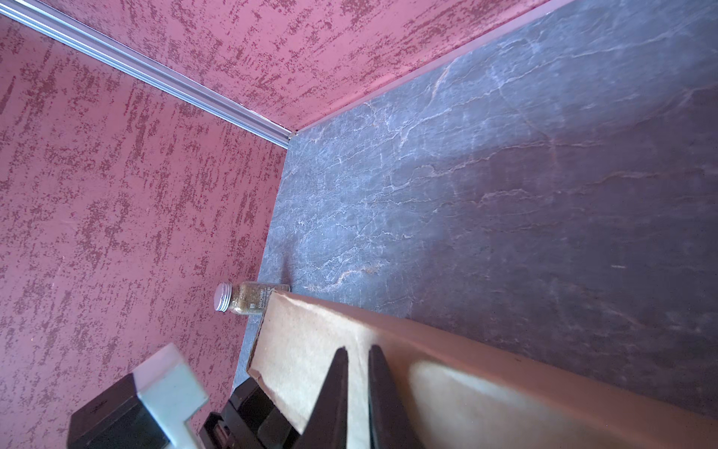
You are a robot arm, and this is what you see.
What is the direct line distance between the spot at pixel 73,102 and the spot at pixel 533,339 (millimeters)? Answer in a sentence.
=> The real-world distance between the spot at pixel 73,102 and the spot at pixel 533,339 is approximately 735 mm.
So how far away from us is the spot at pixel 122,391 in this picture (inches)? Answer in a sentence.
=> The range from the camera to the spot at pixel 122,391 is 4.7 in.
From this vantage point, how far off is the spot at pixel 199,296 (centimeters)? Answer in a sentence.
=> In camera coordinates, the spot at pixel 199,296 has a depth of 57.0 cm.
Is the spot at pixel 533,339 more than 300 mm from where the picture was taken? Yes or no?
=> no
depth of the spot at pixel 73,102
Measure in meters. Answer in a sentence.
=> In camera coordinates, the spot at pixel 73,102 has a depth of 0.444 m.
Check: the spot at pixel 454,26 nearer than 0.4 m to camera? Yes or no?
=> yes
